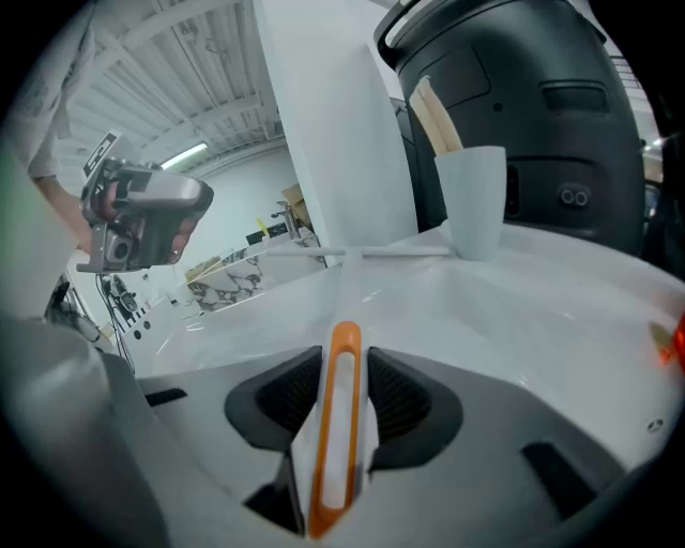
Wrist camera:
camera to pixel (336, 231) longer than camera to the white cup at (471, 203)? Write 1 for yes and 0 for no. 1
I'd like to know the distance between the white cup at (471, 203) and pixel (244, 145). 4403 mm
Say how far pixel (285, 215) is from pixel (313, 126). 422 mm
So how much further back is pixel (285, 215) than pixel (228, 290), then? 177 mm
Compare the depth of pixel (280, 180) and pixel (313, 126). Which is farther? pixel (280, 180)
